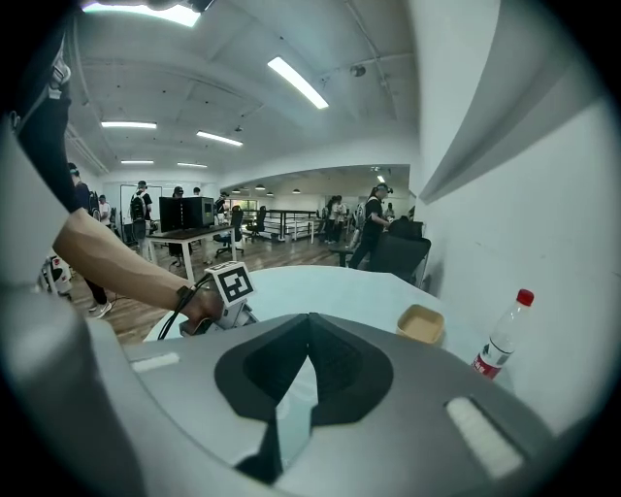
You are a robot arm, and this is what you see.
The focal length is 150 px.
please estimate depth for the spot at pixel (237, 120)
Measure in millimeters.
Maybe 2959 mm.
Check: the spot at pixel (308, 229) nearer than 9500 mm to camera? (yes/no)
Yes
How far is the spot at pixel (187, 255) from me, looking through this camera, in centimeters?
It's 137.1 cm away.
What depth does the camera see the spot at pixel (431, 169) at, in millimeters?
The depth is 1105 mm.
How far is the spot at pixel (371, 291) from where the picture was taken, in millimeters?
Around 577 mm.
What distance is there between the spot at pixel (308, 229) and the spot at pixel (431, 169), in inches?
My estimate is 165.0 in.
